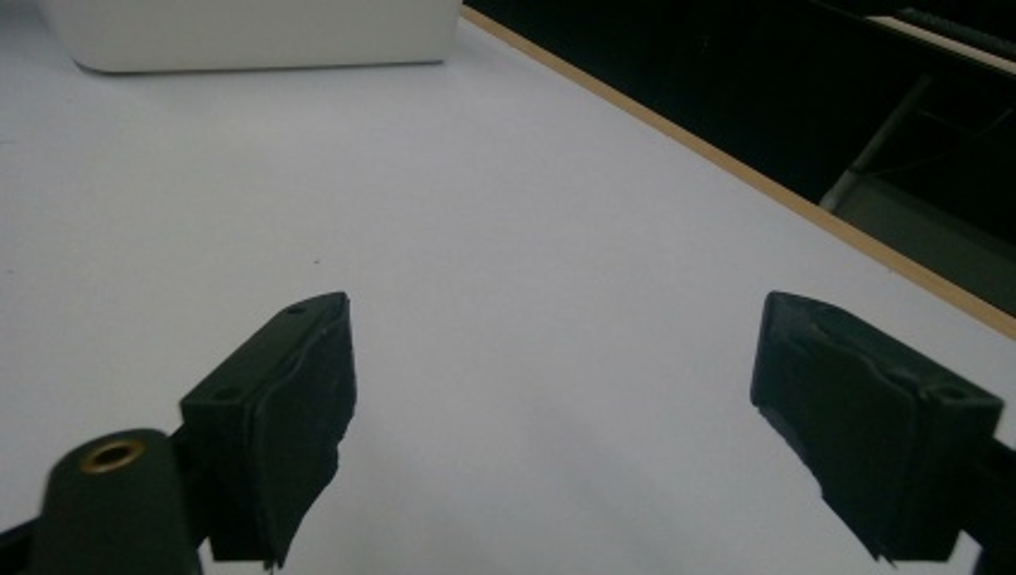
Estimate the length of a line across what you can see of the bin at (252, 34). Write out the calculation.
Real span: about 25.8 cm
Opposite edges: (58, 37), (454, 37)
Span in the image = 454 - 58 = 396 px
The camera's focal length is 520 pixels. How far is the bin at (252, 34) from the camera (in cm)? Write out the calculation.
Distance = focal length * real span / span in the image = 520 * 25.8 / 396 = 33.9 cm
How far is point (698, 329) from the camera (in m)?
0.26
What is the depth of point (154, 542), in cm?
4.8
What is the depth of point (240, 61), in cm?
34.0
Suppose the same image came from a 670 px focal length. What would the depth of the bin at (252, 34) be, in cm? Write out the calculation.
Distance = focal length * real span / span in the image = 670 * 25.8 / 396 = 43.7 cm
